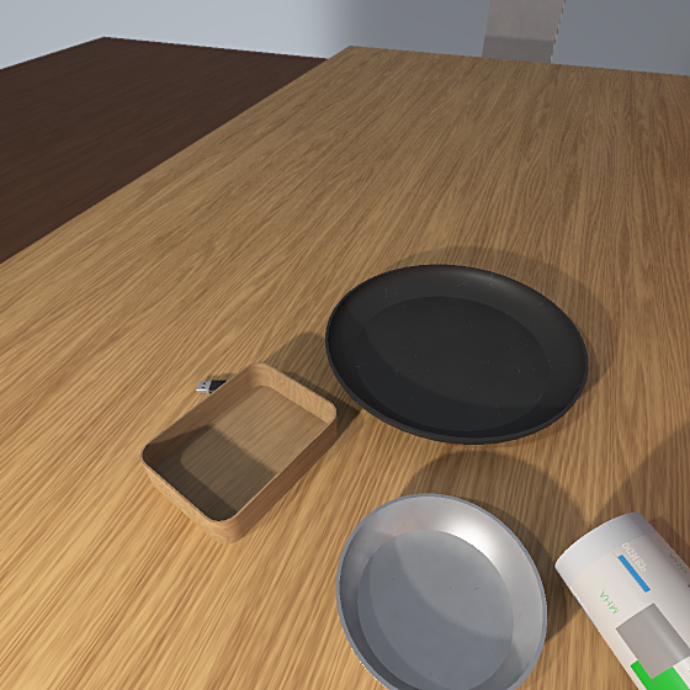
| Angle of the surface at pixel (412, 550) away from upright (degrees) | 90 |
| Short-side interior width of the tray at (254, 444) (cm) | 10.0 |
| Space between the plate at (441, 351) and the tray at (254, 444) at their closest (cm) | 2.1 |
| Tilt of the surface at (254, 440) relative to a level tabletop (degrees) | 0 |
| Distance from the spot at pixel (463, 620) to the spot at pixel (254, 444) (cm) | 21.1 |
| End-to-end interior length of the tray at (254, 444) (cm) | 13.3 |
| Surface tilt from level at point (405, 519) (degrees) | 61 |
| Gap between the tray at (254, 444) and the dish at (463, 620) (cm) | 7.0 |
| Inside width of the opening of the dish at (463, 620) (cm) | 12.7 |
